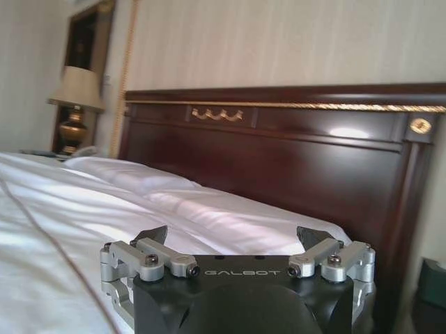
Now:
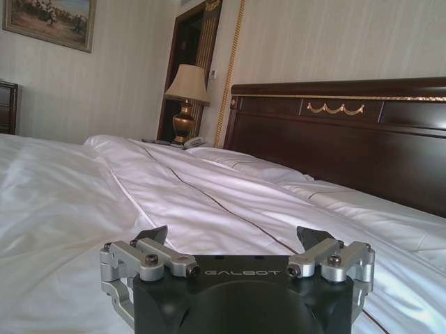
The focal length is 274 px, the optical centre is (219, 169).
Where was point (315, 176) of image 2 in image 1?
[202, 183]
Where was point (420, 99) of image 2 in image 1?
[284, 105]
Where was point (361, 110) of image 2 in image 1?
[239, 116]
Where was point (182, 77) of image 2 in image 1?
[69, 81]
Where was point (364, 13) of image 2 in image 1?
[240, 25]
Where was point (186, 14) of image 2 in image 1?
[80, 15]
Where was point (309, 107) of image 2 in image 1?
[195, 114]
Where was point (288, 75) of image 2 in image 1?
[178, 82]
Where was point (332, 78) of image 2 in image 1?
[216, 86]
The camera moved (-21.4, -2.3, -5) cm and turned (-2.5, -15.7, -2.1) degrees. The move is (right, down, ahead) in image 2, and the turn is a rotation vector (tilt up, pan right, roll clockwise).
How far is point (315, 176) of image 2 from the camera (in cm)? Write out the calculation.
In image 1: (202, 183)
Lens distortion: small
Corrected for the turn = (202, 183) rotated by (2.5, 15.7, 2.1) degrees = (278, 172)
Disparity in x = 278 - 315 = -37 px
Pixels from centre = 278 - 219 = 59 px
Depth = (focal length * move right - pixels from centre * move ahead) / disparity = (274 * (-21.4) - 59 * (-5)) / (-37) = (-5863.6 - (-295)) / (-37) = -5568.6 / (-37) = 150.5 cm
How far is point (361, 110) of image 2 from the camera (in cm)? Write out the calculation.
In image 1: (239, 116)
Lens distortion: small
Corrected for the turn = (239, 116) rotated by (2.5, 15.7, 2.1) degrees = (321, 102)
Disparity in x = 321 - 361 = -40 px
Pixels from centre = 321 - 219 = 102 px
Depth = (focal length * move right - pixels from centre * move ahead) / disparity = (274 * (-21.4) - 102 * (-5)) / (-40) = (-5863.6 - (-510)) / (-40) = -5353.6 / (-40) = 133.8 cm
